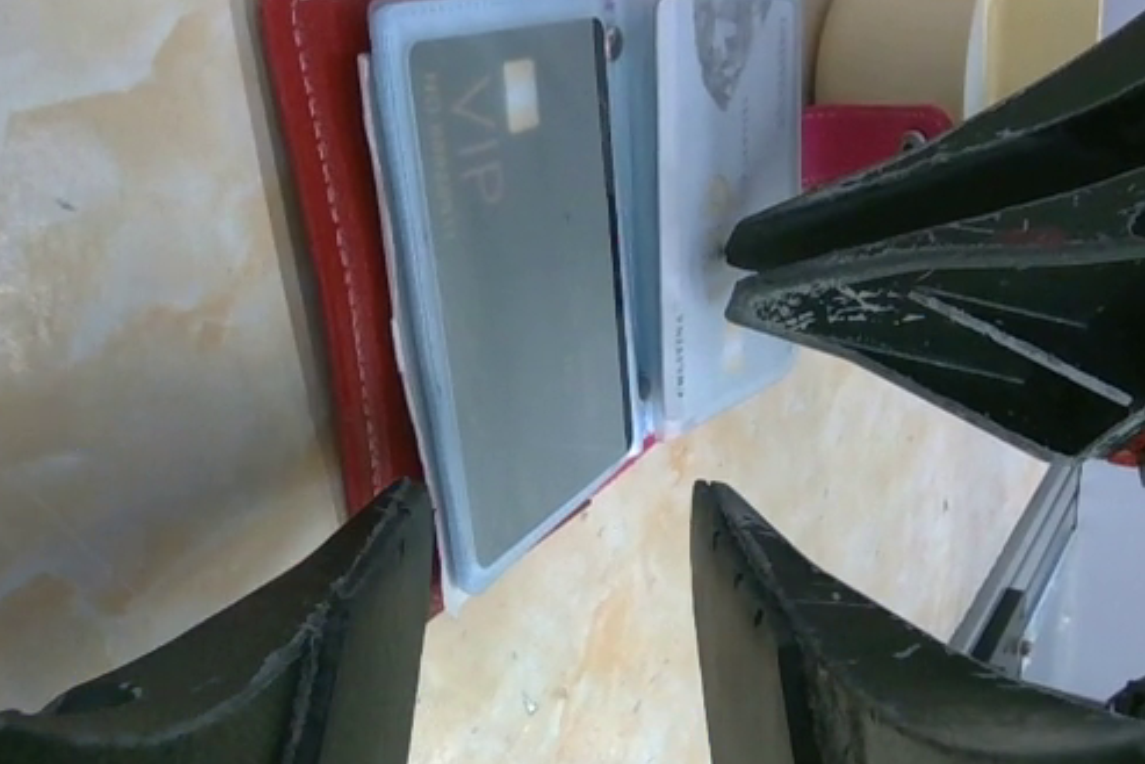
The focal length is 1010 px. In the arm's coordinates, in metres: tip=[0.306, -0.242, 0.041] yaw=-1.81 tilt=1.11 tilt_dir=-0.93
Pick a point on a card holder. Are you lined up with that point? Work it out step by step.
Card holder: at (312, 212)
Going straight down, the gripper lands at: (460, 486)
Gap right in the image ≈ -0.025 m
Gap up in the image ≈ 0.042 m
Image right, in the arm's axes = (cos(yaw), sin(yaw)) = (cos(-1.81), sin(-1.81)) = (-0.237, -0.972)
Image up, in the arm's axes = (-sin(yaw), cos(yaw)) = (0.972, -0.237)
Move = gap right × image right + gap up × image up = -0.025 × (-0.237, -0.972) + 0.042 × (0.972, -0.237) = (0.047, 0.014) m
Goal = tip + move = (0.306, -0.242) + (0.047, 0.014) = (0.353, -0.228) m
Distance to move = √(0.047² + 0.014²) = 0.049 m
Lined up (within 0.02 m)? 0.049 ≥ 0.02, so no
